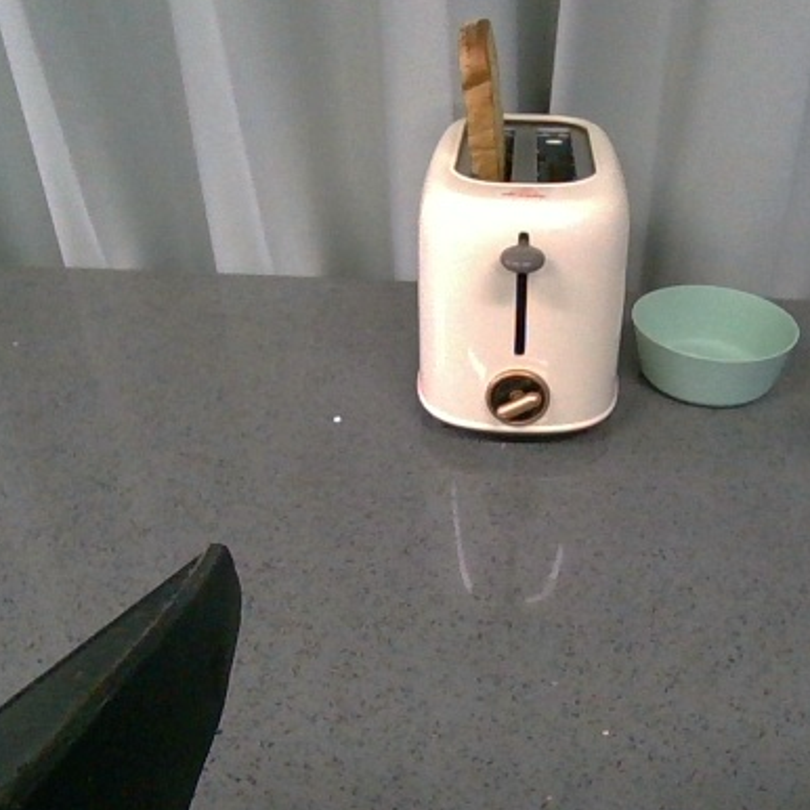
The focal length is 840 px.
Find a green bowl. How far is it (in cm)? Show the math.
Position in the image: (716, 338)
Opposite edges: (636, 346), (794, 346)
Size in pixels = 794 - 636 = 158 px
Real size ~ 11.5 cm
Distance from the camera = focal length * real size / size in pixels = 840 * 11.5 / 158 = 61.1 cm
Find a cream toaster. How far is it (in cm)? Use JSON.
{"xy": [517, 275], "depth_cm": 47.7}
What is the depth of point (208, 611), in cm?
9.1
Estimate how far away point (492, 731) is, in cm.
36.6
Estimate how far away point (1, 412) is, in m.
0.585
